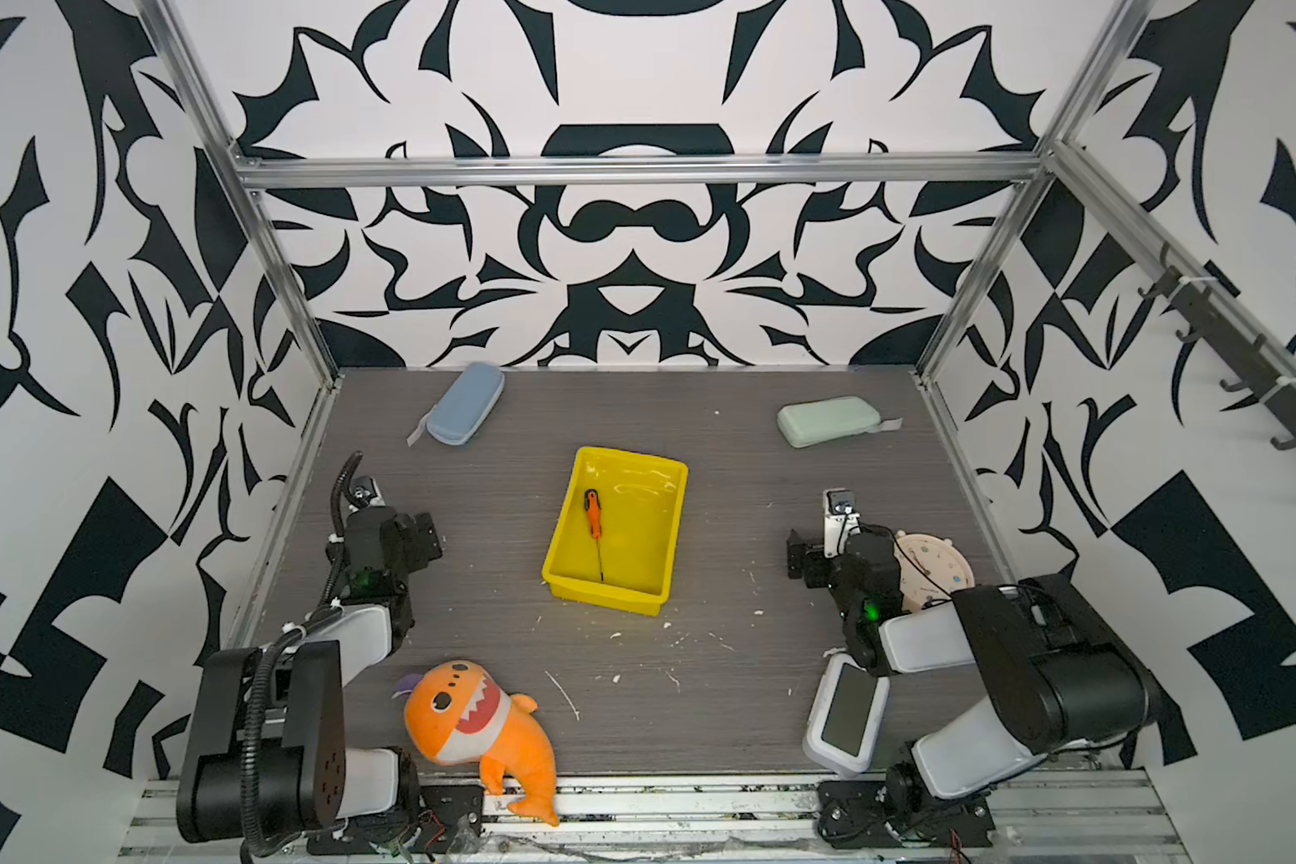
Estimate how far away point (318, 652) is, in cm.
47.1
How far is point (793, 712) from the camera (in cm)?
83.8
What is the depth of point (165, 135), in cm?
82.5
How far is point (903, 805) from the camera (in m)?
0.673
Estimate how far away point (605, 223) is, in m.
1.049
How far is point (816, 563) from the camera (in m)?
0.873
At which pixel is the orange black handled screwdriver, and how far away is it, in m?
(592, 498), 1.021 m
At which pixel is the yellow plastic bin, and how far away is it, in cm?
(642, 498), 104.7 cm
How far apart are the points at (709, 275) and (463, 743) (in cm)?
82.8
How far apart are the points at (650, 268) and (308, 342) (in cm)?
64.9
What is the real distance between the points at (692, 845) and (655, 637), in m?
0.251
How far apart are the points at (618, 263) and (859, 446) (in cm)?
53.4
